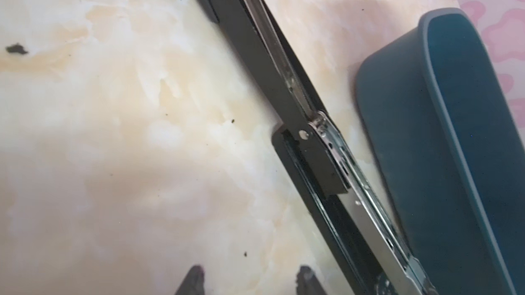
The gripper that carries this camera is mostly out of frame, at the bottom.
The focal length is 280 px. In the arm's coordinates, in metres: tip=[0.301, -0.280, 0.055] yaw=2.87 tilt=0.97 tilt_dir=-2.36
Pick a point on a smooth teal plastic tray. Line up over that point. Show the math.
Smooth teal plastic tray: pixel (454, 164)
Where the gripper would land: (185, 268)
Gap right in the picture ≈ 0.163 m
Gap up in the picture ≈ 0.052 m
Picture right, in the arm's axes = (cos(yaw), sin(yaw)) = (cos(2.87), sin(2.87)) = (-0.963, 0.268)
Picture up, in the arm's axes = (-sin(yaw), cos(yaw)) = (-0.268, -0.963)
Move = gap right × picture right + gap up × picture up = 0.163 × (-0.963, 0.268) + 0.052 × (-0.268, -0.963) = (-0.171, -0.006) m
Goal = tip + move = (0.301, -0.280) + (-0.171, -0.006) = (0.130, -0.286) m
Length of the move = √((-0.171)² + (-0.006)²) = 0.171 m
Already lined up (within 0.02 m)? 0.171 ≥ 0.02, so no
